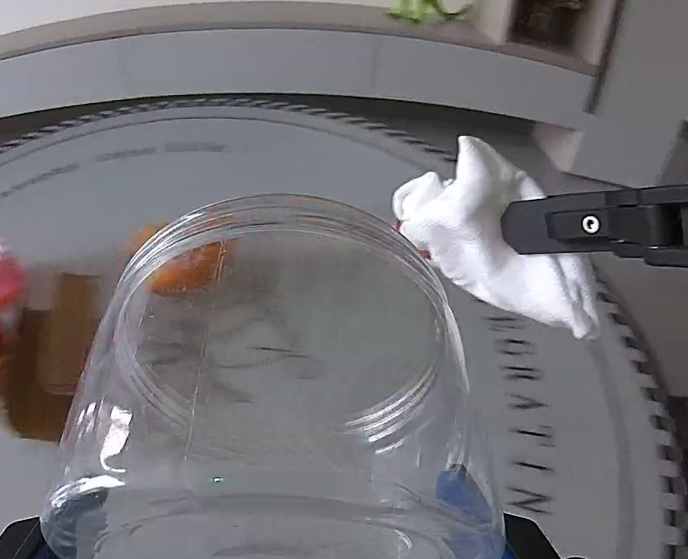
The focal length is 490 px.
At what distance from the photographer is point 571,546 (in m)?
0.226

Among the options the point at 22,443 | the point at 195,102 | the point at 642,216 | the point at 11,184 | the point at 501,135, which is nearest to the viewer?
the point at 642,216

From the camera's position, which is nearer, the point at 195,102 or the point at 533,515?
the point at 533,515

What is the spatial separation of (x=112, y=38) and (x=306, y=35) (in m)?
0.502

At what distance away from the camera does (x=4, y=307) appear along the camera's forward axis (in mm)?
305

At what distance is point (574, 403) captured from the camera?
0.986 ft

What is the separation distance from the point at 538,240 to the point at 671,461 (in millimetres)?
236

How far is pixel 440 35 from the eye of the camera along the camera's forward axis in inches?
47.28

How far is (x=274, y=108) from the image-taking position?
1.874 ft

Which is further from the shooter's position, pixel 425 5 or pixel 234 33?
pixel 425 5

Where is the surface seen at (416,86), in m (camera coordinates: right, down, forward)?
(0.209, -0.535, 1.287)

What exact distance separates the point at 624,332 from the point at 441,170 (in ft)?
0.789

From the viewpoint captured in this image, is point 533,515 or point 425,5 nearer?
point 533,515

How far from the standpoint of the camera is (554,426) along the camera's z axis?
285 mm

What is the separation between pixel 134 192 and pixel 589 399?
0.411 m

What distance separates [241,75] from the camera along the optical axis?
48.12 inches

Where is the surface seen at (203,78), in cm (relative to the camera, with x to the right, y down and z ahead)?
(-35.3, -55.1, 121.3)

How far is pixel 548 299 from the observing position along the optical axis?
184 millimetres

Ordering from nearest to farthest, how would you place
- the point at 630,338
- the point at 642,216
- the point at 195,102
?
the point at 642,216
the point at 630,338
the point at 195,102

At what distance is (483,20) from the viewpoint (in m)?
1.295

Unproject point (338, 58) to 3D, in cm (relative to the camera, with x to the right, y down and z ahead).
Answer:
(0.3, -58.4, 121.4)

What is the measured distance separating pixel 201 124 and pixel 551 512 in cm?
50.8

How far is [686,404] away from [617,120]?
1.106 meters
